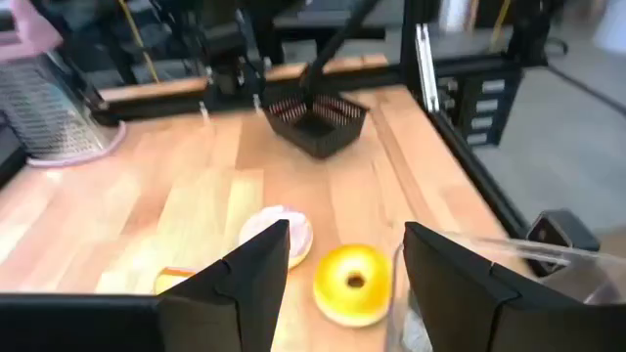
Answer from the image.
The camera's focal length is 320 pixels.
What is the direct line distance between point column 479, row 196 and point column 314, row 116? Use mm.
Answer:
About 308 mm.
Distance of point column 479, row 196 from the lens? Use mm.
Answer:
Looks like 418 mm.
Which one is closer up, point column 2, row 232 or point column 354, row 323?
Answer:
Closer: point column 354, row 323
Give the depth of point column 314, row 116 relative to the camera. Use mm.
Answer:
That's 583 mm.
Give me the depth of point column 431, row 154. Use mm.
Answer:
Maybe 481 mm.
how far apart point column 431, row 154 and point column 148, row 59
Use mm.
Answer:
I'd say 2558 mm.
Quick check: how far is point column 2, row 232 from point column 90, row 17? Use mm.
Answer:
1876 mm
